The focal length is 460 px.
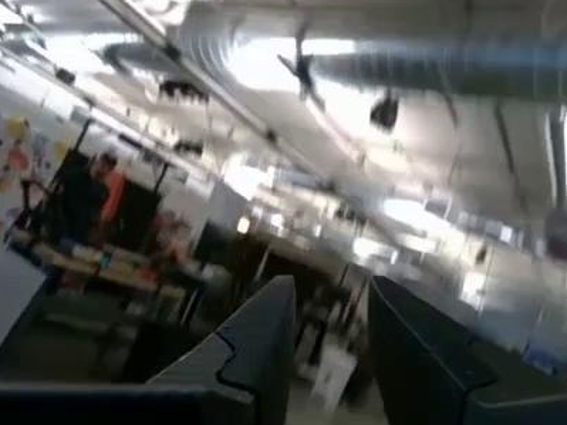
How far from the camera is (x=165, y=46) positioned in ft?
12.501

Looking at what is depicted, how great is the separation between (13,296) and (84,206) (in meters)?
1.084

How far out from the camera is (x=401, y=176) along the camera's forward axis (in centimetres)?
410.8

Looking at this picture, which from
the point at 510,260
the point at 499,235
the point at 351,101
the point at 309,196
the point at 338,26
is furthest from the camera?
the point at 309,196

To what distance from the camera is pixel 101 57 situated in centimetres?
428.1

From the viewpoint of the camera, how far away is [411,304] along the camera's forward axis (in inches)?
3.42

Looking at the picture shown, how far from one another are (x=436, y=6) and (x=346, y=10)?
1.805 feet

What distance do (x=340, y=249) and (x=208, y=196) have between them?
1.522 meters

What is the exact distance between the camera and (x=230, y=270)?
471.6cm

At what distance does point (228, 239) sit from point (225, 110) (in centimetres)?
131.9

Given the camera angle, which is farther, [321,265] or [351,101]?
[321,265]

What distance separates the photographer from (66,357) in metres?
3.633

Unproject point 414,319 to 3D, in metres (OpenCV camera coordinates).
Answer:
(0.023, 0.019, 0.081)

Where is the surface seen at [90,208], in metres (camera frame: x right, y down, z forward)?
(-1.700, -0.037, 4.091)

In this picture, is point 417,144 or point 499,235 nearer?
point 417,144

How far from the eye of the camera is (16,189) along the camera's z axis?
4.417 metres

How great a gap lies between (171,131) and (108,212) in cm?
118.4

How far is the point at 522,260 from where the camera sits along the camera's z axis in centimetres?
453.1

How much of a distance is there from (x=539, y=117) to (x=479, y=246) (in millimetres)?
2151

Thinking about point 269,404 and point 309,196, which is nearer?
point 269,404

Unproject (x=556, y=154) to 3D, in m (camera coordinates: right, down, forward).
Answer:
(1.808, -0.386, 2.985)

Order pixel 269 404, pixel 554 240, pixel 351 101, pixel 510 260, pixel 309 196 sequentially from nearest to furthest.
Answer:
1. pixel 269 404
2. pixel 351 101
3. pixel 554 240
4. pixel 510 260
5. pixel 309 196

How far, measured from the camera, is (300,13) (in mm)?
2929
